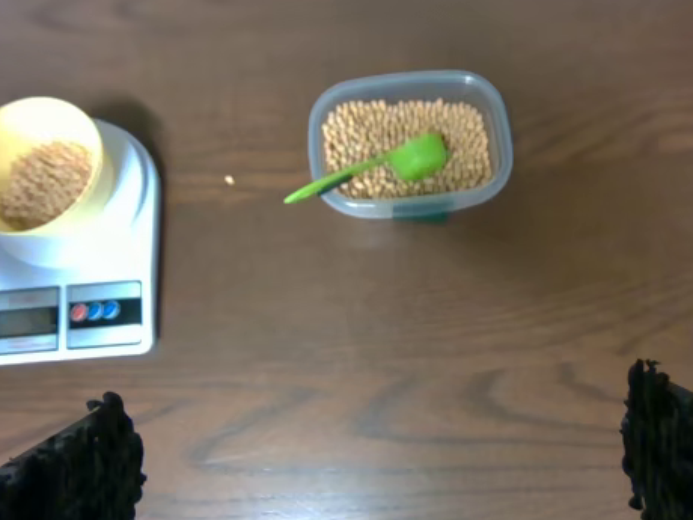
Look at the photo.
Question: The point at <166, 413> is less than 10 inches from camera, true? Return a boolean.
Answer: false

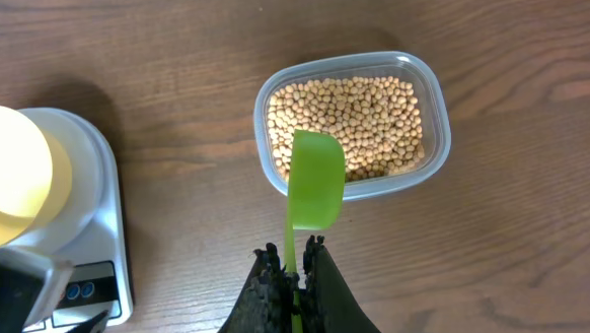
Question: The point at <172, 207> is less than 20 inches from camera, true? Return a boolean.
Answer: true

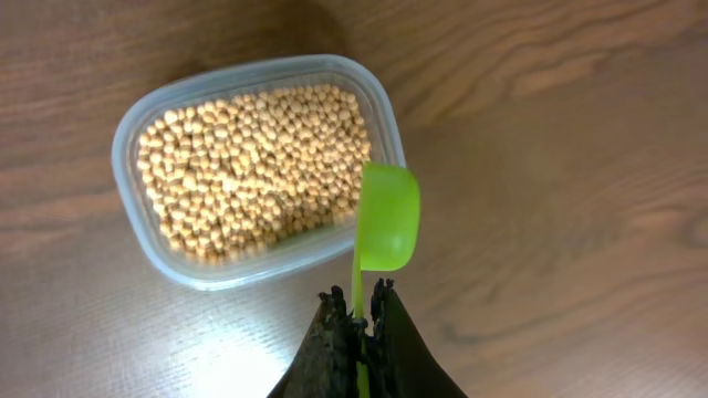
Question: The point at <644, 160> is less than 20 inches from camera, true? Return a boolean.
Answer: true

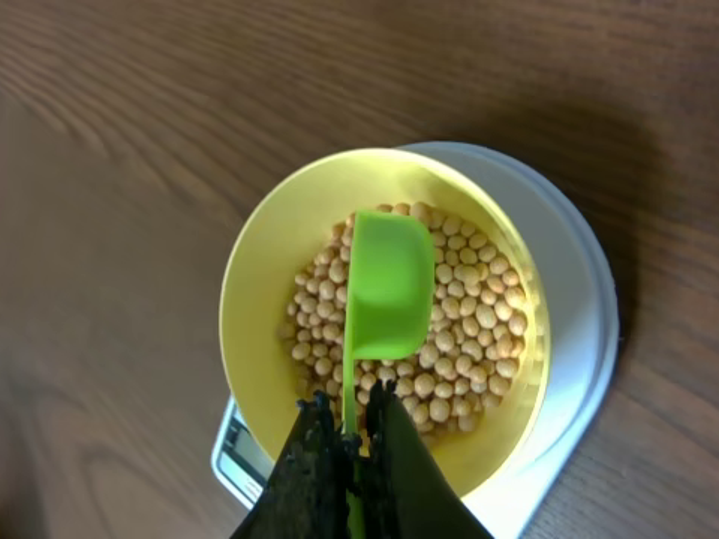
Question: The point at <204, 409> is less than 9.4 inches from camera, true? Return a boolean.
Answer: false

